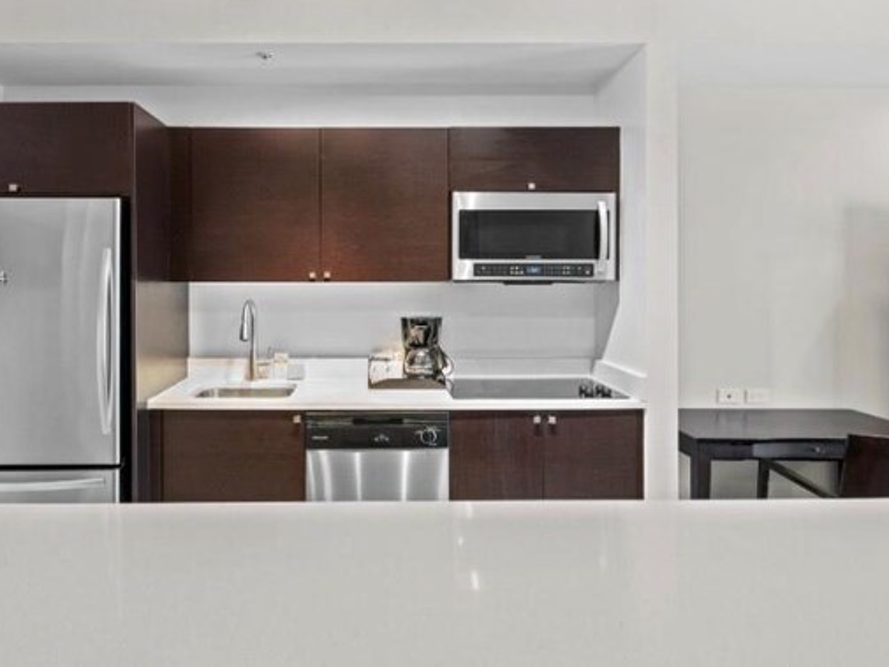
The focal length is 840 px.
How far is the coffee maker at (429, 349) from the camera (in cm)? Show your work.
Opposite edges: (426, 315), (426, 380)
Actual span: about 28.3 cm
Apparent span = 380 - 315 = 65 px
Distance = focal length * actual span / apparent span = 840 * 28.3 / 65 = 365.7 cm
